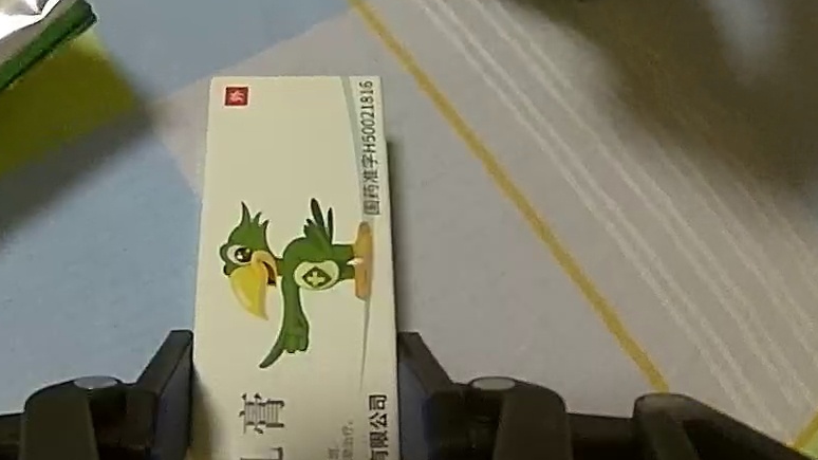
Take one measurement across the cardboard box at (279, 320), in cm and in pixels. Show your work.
Actual size ~ 3.6 cm
Edges: (194, 320), (394, 320)
Apparent size = 394 - 194 = 200 px
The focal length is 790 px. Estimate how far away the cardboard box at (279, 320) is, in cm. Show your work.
Depth = focal length * actual size / apparent size = 790 * 3.6 / 200 = 14.2 cm
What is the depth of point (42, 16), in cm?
16.2
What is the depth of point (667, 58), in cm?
22.0
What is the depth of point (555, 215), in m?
0.196
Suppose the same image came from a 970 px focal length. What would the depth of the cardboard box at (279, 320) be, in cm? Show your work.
Depth = focal length * actual size / apparent size = 970 * 3.6 / 200 = 17.5 cm
